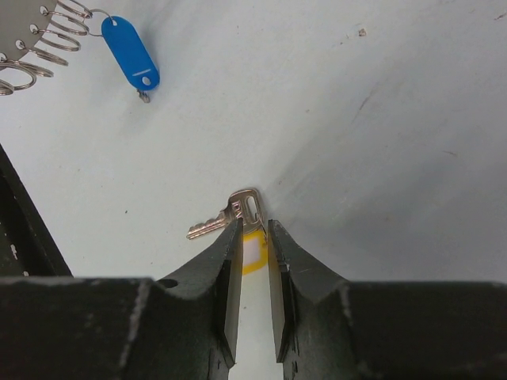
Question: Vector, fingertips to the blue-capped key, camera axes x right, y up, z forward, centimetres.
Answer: (-8.5, 11.5, 4.7)

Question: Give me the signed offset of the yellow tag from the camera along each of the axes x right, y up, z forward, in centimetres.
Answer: (-0.1, -2.8, 17.3)

